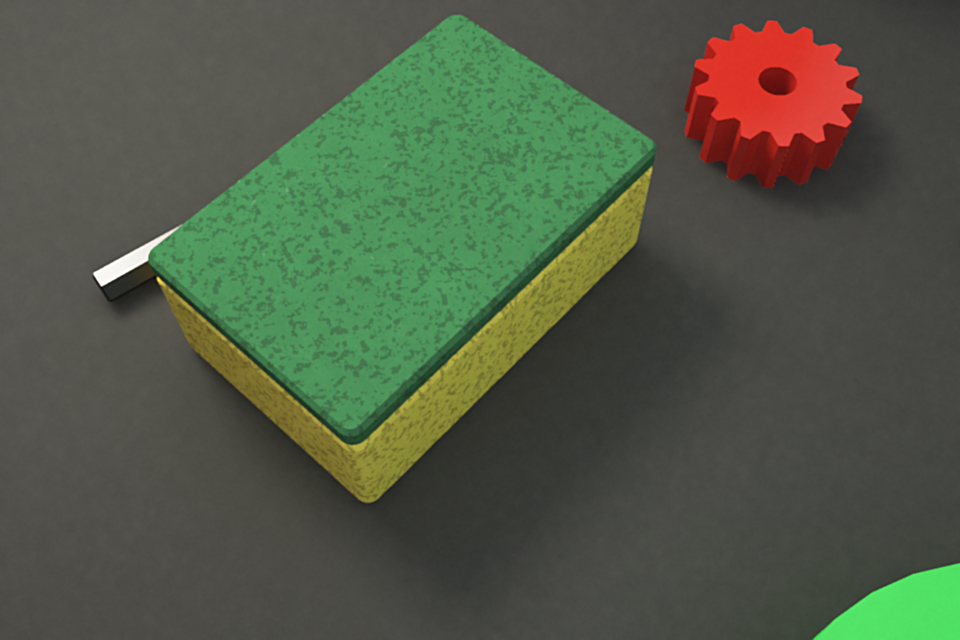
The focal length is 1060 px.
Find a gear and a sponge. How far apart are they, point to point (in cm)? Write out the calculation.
Gear: pixel (764, 119), depth ~ 25.6 cm
Sponge: pixel (407, 249), depth ~ 21.2 cm
Difference across the image ~ 9.0 cm
Depth difference = 25.6 - 21.2 = 4.4 cm
Straight-line distance = sqrt(difference across the image**2 + depth difference**2) = sqrt(9.0**2 + 4.4**2) = 10.0 cm
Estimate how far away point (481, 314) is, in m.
0.205
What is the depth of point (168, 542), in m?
0.220
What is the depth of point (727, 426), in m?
0.233
